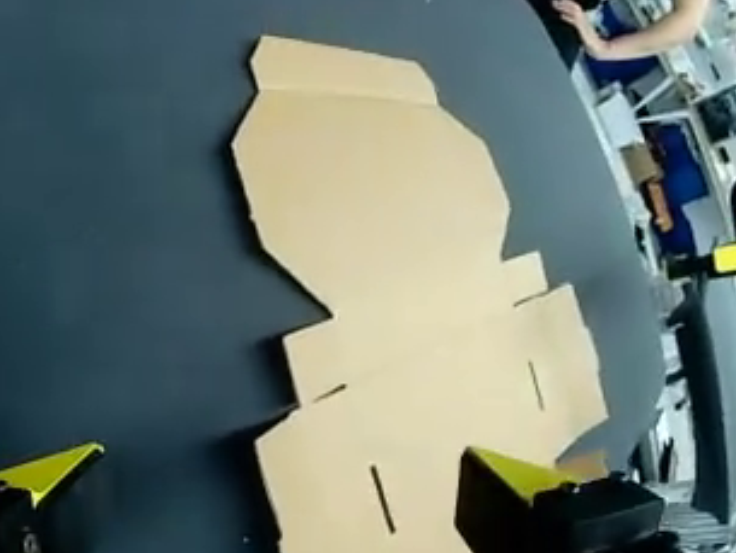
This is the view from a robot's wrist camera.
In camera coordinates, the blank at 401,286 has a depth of 0.317 meters.
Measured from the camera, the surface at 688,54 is 3.510 meters away.
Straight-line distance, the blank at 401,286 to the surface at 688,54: 4.689 meters.
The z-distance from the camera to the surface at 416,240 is 0.338 meters.
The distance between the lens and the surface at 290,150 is 0.283 meters.
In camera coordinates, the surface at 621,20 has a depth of 3.685 meters.
